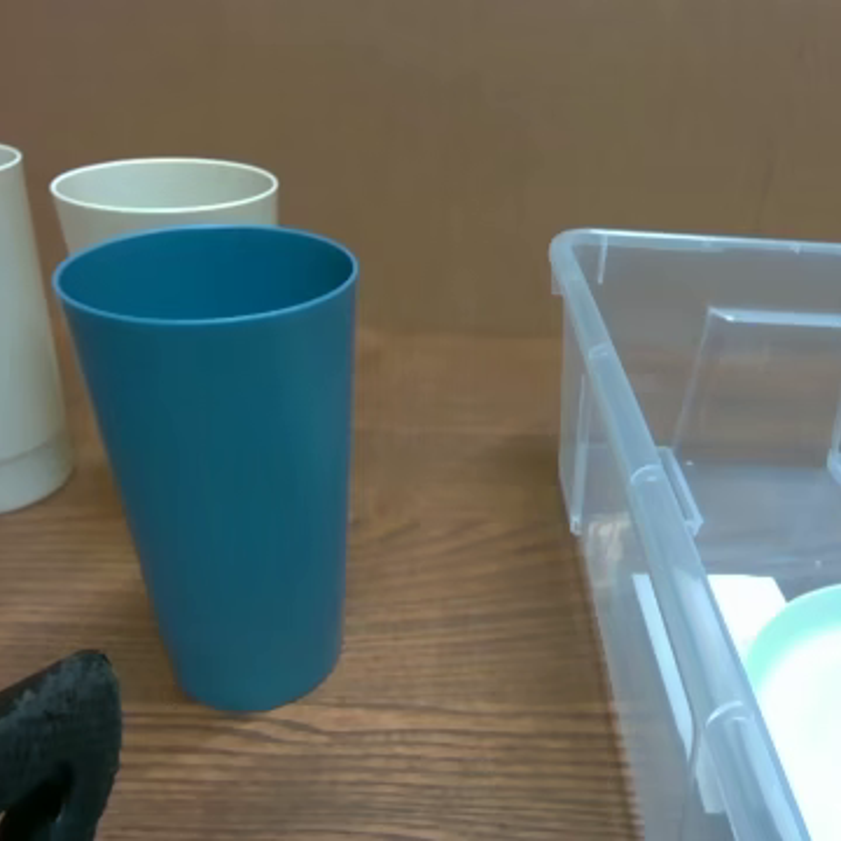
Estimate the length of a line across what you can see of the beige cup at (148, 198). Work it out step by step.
Real size ≈ 8.6 cm
Opposite edges: (60, 211), (277, 180)
Size in pixels = √((277 − 60)² + (211 − 180)²) = 219 px
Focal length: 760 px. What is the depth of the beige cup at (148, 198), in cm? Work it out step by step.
Distance from the camera = focal length × real size / size in pixels = 760 × 8.6 / 219 = 29.8 cm
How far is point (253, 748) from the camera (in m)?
0.278
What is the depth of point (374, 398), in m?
0.516
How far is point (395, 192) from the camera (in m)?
0.566
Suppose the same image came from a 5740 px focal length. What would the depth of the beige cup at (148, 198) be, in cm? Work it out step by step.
Distance from the camera = focal length × real size / size in pixels = 5740 × 8.6 / 219 = 225.4 cm
